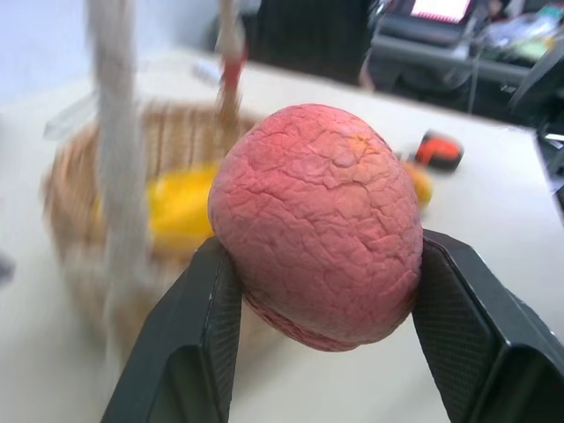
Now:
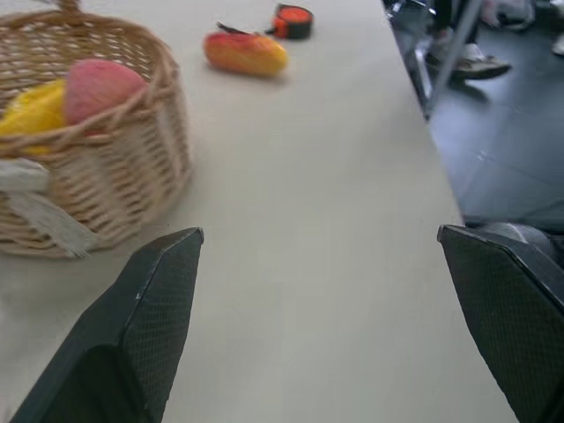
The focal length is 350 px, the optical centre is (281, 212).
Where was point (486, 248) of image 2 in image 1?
on the gripper
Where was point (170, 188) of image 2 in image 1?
hidden
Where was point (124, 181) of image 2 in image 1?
hidden
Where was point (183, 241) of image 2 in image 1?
on the gripper
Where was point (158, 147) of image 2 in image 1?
hidden
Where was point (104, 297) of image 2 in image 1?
on the gripper
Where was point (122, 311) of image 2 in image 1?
on the gripper
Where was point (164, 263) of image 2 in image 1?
on the gripper
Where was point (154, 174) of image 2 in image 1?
hidden
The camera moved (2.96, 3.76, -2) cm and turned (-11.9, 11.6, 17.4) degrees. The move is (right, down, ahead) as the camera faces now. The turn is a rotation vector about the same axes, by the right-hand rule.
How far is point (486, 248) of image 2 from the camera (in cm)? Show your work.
Match in image 1: it moves with the camera, so can't triangulate
Estimated depth ≈ 7.9 cm
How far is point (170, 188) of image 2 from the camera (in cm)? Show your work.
Match in image 1: hidden, so can't triangulate
Estimated depth ≈ 26.3 cm
